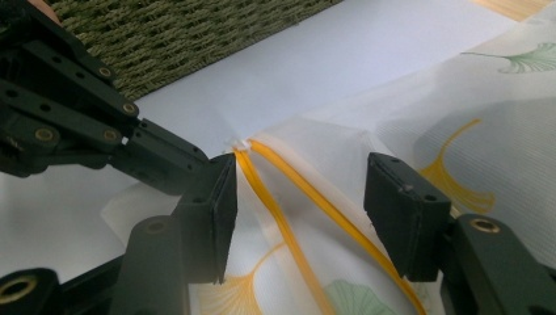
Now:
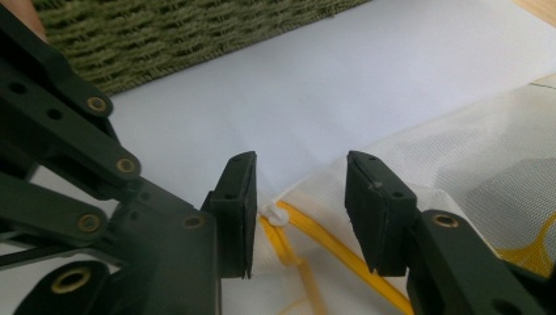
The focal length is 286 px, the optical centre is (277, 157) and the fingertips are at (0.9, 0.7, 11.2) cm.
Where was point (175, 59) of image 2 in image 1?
[166, 73]
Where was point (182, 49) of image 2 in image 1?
[171, 63]
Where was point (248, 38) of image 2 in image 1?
[226, 50]
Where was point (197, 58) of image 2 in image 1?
[184, 70]
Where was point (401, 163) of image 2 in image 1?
[350, 120]
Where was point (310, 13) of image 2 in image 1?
[276, 23]
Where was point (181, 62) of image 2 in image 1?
[171, 75]
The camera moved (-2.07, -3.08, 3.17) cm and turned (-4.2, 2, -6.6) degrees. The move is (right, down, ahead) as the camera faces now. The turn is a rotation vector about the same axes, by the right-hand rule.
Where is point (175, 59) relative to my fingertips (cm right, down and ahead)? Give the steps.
Match in image 1: (166, 73)
Lens distortion: small
With the camera's turn undone = (166, 73) rotated by (4.2, -2, 6.6) degrees = (163, 35)
Disparity in y = 35 - 59 = -24 px
Pixels from centre = 35 - 157 = -122 px
Depth = (focal length * move down - pixels from centre * move ahead) / disparity = (286 * (-3.08) - (-122) * 3.17) / (-24) = (-880.88 - (-386.74)) / (-24) = -494.14 / (-24) = 20.6 cm
Right of the camera = (x - centre x) * depth / focal length = (175 - 277) * 20.6 / 286 = -7.3 cm
Down from the camera = (y - centre y) * depth / focal length = (59 - 157) * 20.6 / 286 = -7.1 cm
From the fingertips = (right, down, depth) - fingertips = (-7.3, -7.1, 20.6) - (0.9, 0.7, 11.2) = (-8.2, -7.8, 9.4) cm
Would the fingertips close on that exact spot? no
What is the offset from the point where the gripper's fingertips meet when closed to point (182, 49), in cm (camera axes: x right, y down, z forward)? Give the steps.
Match in image 1: (171, 63)
Lens distortion: small
With the camera's turn undone = (171, 63) rotated by (4.2, -2, 6.6) degrees = (170, 25)
Disparity in y = 25 - 49 = -24 px
Pixels from centre = 25 - 157 = -132 px
Depth = (focal length * move down - pixels from centre * move ahead) / disparity = (286 * (-3.08) - (-132) * 3.17) / (-24) = (-880.88 - (-418.44)) / (-24) = -462.44 / (-24) = 19.3 cm
Right of the camera = (x - centre x) * depth / focal length = (182 - 277) * 19.3 / 286 = -6.4 cm
Down from the camera = (y - centre y) * depth / focal length = (49 - 157) * 19.3 / 286 = -7.3 cm
From the fingertips = (right, down, depth) - fingertips = (-6.4, -7.3, 19.3) - (0.9, 0.7, 11.2) = (-7.3, -8.0, 8.1) cm
Would the fingertips close on that exact spot? no
